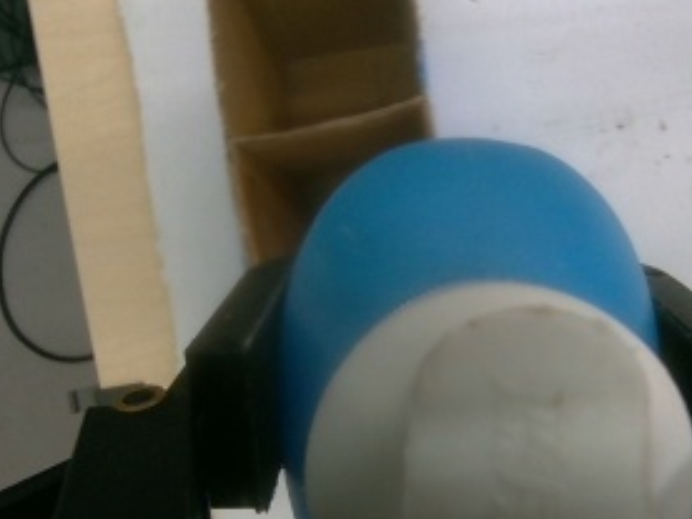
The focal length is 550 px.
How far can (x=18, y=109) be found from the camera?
1252 millimetres

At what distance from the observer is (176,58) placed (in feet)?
1.505

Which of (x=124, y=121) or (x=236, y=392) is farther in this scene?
(x=124, y=121)

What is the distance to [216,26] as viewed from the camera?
0.275 m

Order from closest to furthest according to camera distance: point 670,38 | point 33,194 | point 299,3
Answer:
point 299,3, point 670,38, point 33,194

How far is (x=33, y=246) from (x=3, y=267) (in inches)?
3.29

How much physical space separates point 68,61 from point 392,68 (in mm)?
277

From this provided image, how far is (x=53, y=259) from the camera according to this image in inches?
48.82

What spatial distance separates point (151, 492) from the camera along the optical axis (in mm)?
62

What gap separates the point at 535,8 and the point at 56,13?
395mm

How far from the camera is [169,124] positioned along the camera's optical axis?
0.461 metres

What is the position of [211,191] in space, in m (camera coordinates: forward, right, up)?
(0.454, -0.107, 0.054)

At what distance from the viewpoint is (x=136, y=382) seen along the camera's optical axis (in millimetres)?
478

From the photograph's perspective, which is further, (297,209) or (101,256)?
(101,256)

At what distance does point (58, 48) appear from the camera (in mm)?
489

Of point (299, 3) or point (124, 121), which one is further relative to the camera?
point (124, 121)

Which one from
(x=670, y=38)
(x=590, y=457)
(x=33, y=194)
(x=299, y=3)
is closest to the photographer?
(x=590, y=457)

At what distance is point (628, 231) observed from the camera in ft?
1.296

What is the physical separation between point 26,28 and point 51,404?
81.3 cm

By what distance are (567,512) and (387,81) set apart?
0.402 meters

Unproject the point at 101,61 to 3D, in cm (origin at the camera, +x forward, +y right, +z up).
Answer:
(48.0, -20.2, 16.5)

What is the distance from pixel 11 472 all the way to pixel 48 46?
1.127 metres

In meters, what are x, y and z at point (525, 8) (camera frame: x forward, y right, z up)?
(0.408, 0.137, 0.191)
